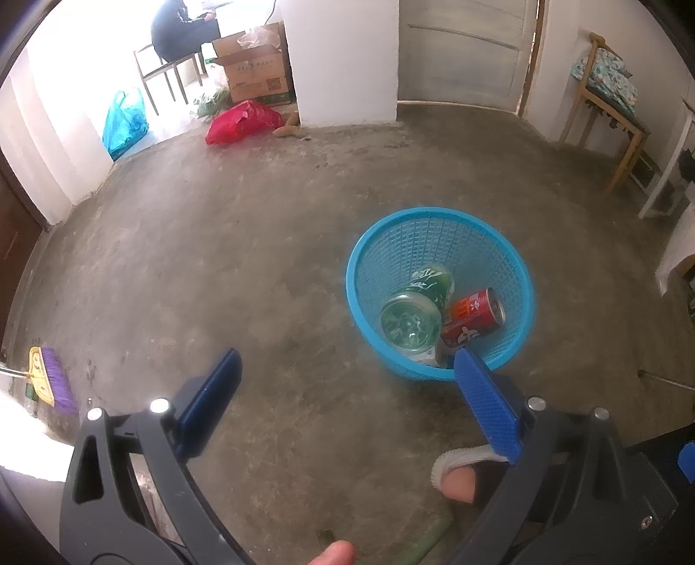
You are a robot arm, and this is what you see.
- Which is closer to the camera if you compare point [328, 54] and point [575, 327]? Reply in plain English.
- That's point [575, 327].
- Which one is deeper in the image, point [432, 489] or point [204, 245]? Reply in plain English.
- That would be point [204, 245].
- Distance of point [271, 328] from the lens, in inches? Reply in plain English.
- Looks like 20.2 in.
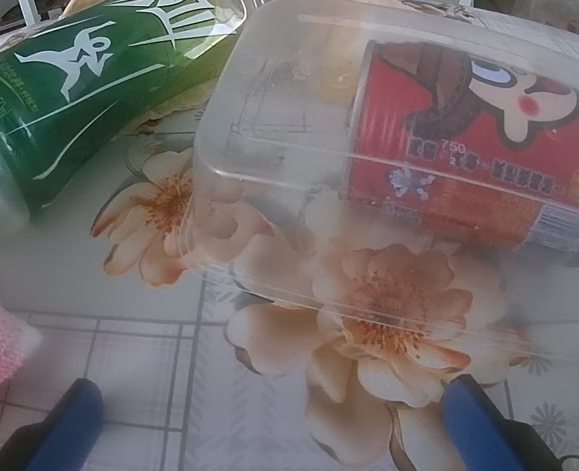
- Which is closer to the camera if you compare point [106, 233] and point [300, 336]? Reply in plain English.
- That's point [300, 336].
- Which one is deeper in the image, point [93, 196] or point [23, 314]? Reply in plain English.
- That would be point [93, 196].
- Distance of point [379, 373] from the lens, in inches? Reply in plain English.
- Looks like 5.3 in.
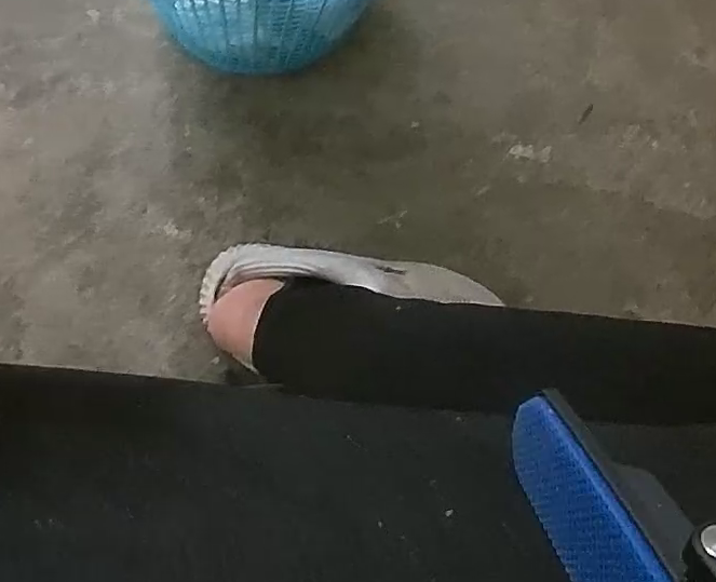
- Which is closer to the camera if you compare point [64, 334] and point [689, 238]? Reply in plain English.
- That's point [64, 334].
- Distance of point [583, 147] from the lens, in inches? Reply in plain English.
- Looks like 22.6 in.
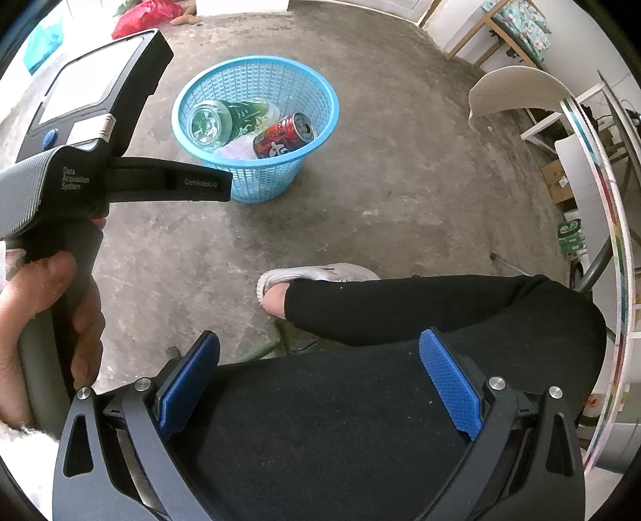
- Which is closer to the camera if you compare point [232, 348] and point [494, 210]? Reply in plain English.
- That's point [232, 348].
- Distance of point [203, 210] from the lens, in inches? Reply in plain English.
- Looks like 17.9 in.
